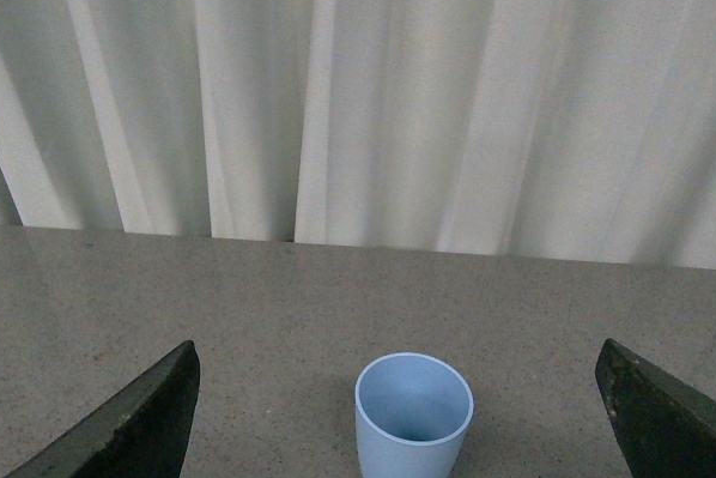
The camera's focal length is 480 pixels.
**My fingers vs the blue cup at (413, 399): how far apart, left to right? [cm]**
4 right

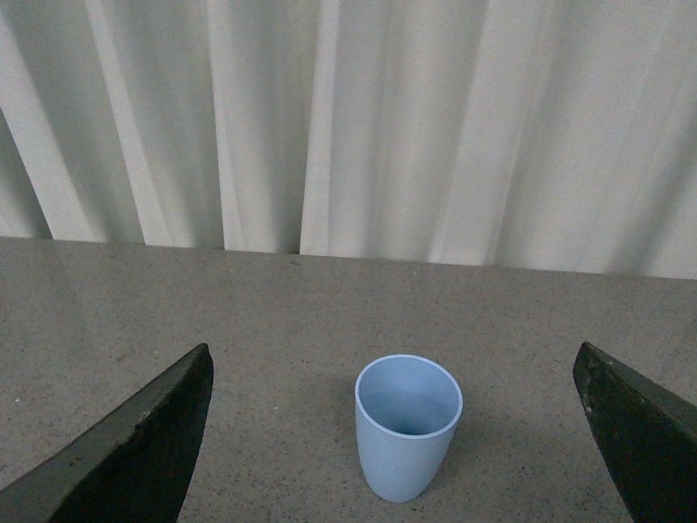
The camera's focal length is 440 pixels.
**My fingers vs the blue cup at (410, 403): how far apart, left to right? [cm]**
5 right

